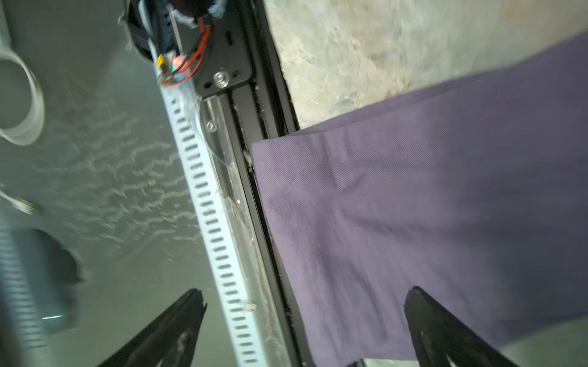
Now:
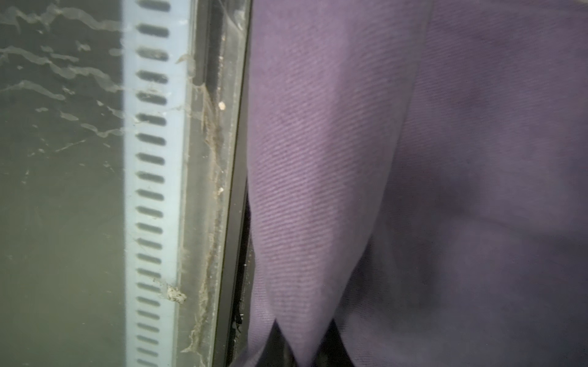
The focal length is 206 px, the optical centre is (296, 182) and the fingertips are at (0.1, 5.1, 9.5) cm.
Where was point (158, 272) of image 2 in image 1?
[238, 298]
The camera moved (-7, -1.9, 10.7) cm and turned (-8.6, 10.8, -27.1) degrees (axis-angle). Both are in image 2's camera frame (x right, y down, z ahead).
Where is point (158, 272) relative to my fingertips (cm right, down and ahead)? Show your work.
In image 1: (238, 298)
Lens distortion: small, but non-square pixels can throw off triangulation
Depth by eye ≈ 14.3 cm
Right of the camera ≈ -9.6 cm
Down from the camera ≈ 5.9 cm
Offset = (right, down, depth) - fingertips = (-9.6, 5.9, 14.3) - (0.1, 5.1, 9.5) = (-9.7, 0.8, 4.8) cm
Would closing now pinch that exact spot? no
